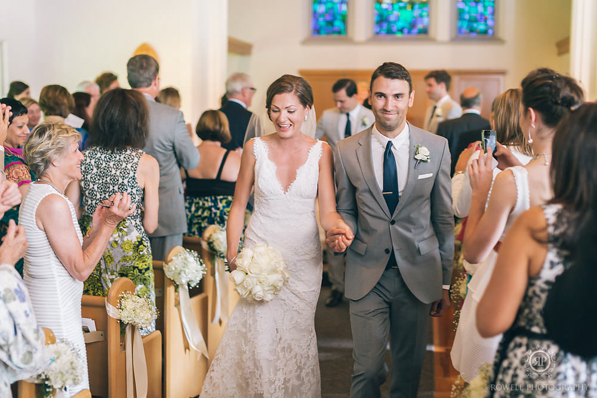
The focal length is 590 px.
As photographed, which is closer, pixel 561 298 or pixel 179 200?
pixel 561 298

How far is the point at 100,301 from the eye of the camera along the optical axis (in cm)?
273

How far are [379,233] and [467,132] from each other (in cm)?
239

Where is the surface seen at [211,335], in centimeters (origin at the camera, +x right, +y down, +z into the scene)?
(-59, 92, 401)

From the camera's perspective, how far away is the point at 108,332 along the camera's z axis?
2.72m

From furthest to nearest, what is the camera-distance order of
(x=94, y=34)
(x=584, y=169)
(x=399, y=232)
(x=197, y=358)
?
(x=94, y=34) > (x=197, y=358) > (x=399, y=232) > (x=584, y=169)

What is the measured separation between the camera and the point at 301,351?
3.10 m

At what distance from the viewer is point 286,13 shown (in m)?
13.0

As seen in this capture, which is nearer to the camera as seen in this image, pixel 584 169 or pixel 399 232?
pixel 584 169

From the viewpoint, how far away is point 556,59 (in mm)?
12156

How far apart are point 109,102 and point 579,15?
6672 millimetres

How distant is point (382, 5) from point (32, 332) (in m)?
12.3

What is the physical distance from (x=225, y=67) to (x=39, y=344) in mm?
6504

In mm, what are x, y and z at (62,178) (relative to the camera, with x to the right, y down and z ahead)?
(-1051, -93, 2629)

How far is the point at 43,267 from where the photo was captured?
8.05 ft

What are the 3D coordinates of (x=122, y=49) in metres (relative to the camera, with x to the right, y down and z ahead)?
(-2.44, -2.07, 8.17)

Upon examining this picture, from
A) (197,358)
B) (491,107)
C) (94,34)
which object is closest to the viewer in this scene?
(197,358)

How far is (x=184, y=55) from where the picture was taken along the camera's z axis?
25.7 feet

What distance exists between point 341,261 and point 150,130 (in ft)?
8.52

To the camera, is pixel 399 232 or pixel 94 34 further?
pixel 94 34

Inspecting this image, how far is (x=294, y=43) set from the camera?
515 inches

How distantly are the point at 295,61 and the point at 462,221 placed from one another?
923 centimetres

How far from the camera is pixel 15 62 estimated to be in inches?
315
